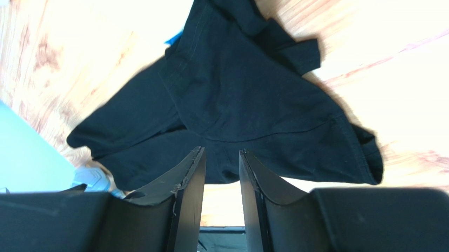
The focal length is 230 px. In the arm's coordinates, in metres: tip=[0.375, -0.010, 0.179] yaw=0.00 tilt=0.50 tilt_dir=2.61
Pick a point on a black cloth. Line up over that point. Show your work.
Black cloth: at (223, 98)
Going straight down, the gripper lands at: (277, 69)
Gap right in the picture ≈ -0.064 m
Gap up in the picture ≈ -0.048 m
Picture right, in the arm's axes = (cos(yaw), sin(yaw)) = (cos(0.00), sin(0.00)) = (1.000, 0.000)
Picture up, in the arm's axes = (-sin(yaw), cos(yaw)) = (0.000, 1.000)
Move = gap right × picture right + gap up × picture up = -0.064 × (1.000, 0.000) + (-0.048) × (0.000, 1.000) = (-0.064, -0.048) m
New position = tip + move = (0.375, -0.010) + (-0.064, -0.048) = (0.311, -0.058) m
Length of the move = √((-0.064)² + (-0.048)²) = 0.080 m
Lined up before moving (within 0.02 m)? 0.080 ≥ 0.02, so no
